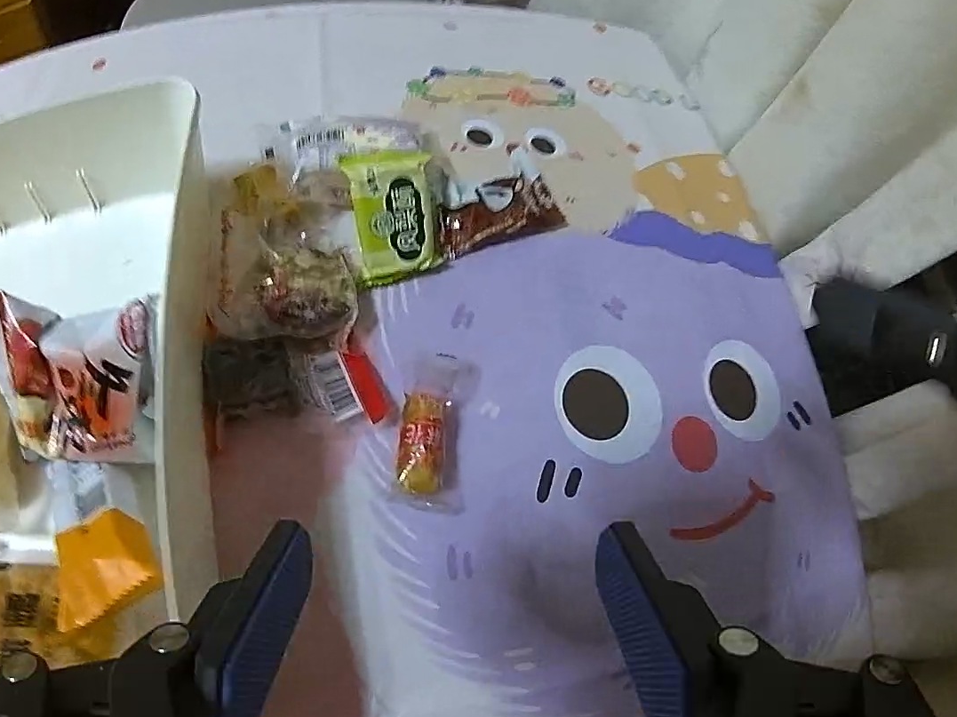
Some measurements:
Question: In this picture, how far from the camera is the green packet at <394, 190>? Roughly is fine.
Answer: 26 centimeters

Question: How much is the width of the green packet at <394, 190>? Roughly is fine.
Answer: 4 centimeters

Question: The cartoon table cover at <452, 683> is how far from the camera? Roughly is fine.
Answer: 23 centimeters

